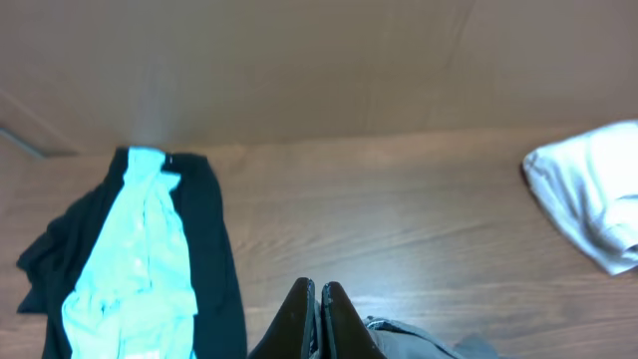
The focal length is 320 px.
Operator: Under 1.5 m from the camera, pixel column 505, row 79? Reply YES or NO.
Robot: YES
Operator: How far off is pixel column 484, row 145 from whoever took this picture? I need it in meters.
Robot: 0.766
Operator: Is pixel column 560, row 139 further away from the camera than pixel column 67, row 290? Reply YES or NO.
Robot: YES
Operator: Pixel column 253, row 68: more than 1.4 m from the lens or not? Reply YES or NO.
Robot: NO
